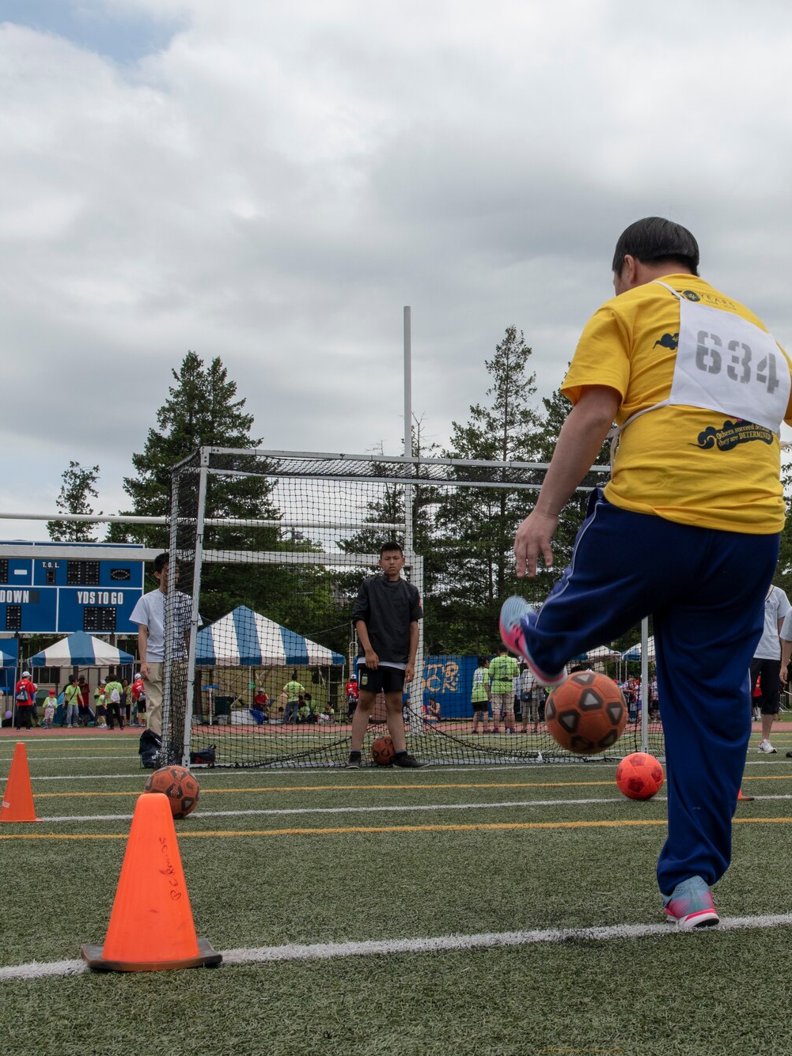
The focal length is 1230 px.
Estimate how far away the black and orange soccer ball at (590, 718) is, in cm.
418.8
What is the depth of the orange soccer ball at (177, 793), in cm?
637.1
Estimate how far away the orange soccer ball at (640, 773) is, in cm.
736.7
